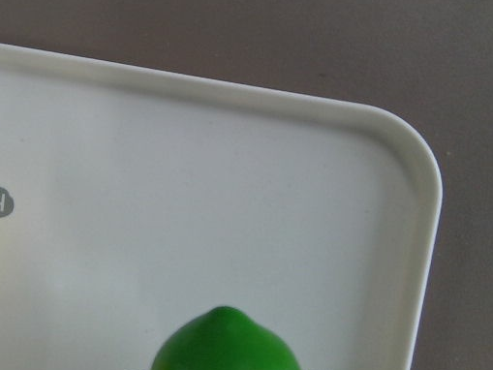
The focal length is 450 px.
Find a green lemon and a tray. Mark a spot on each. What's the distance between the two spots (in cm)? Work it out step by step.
Green lemon: at (227, 349), depth ≈ 12.9 cm
Tray: at (168, 210), depth ≈ 21.1 cm
Offset across the image ≈ 3.5 cm
Depth offset = 21.1 − 12.9 = 8.2 cm
Distance = √(offset across the image² + depth offset²) = √(3.5² + 8.2²) = 8.9 cm
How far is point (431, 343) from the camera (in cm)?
18.2
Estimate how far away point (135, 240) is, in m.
0.213
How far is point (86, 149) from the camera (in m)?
0.224
